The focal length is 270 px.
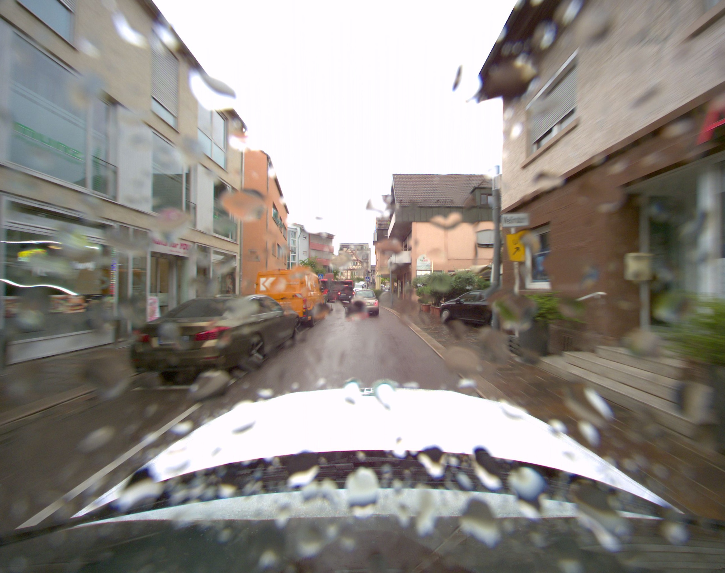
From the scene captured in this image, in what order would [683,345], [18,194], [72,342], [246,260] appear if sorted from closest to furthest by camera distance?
[683,345] → [18,194] → [72,342] → [246,260]

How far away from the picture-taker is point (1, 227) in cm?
489

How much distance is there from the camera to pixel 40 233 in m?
5.49

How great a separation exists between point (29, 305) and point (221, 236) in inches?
288

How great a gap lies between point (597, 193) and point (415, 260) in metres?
19.2

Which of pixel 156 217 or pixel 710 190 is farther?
pixel 156 217

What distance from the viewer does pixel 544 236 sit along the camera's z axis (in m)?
6.02

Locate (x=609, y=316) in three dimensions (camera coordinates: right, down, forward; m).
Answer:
(3.80, 0.48, 4.26)

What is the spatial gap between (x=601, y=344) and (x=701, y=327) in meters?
2.14

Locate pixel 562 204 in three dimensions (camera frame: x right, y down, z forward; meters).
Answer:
(3.83, -1.55, 5.33)

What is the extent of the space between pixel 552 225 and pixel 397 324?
6846mm

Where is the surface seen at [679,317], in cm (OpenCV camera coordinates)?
(281, 29, 245)

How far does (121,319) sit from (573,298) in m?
10.6

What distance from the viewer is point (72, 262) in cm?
607

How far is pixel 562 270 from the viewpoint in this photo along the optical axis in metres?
5.27

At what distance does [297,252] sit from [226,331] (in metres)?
49.9

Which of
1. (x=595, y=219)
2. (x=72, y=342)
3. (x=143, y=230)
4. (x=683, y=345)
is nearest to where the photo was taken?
(x=683, y=345)

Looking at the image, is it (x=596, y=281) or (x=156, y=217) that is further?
(x=156, y=217)

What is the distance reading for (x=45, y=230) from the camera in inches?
220

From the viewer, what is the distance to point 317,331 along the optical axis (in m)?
9.72

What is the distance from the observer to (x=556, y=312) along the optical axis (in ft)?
17.7

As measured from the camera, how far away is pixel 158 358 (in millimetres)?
4241

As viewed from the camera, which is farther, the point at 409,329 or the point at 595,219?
the point at 409,329
